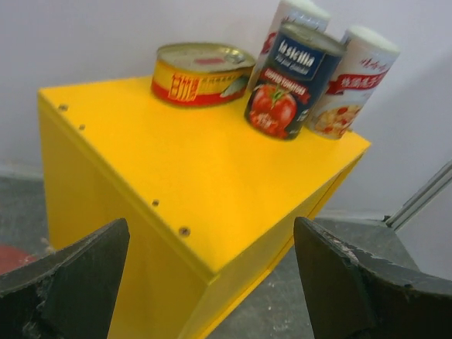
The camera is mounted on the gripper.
1. Cropping away the half of the image with the dark can at (303,59), which half would be kept, right or left?
Left
2. Would packing the dark can at (303,59) away shrink the tally of items left of the gripper in the camera's view?
No
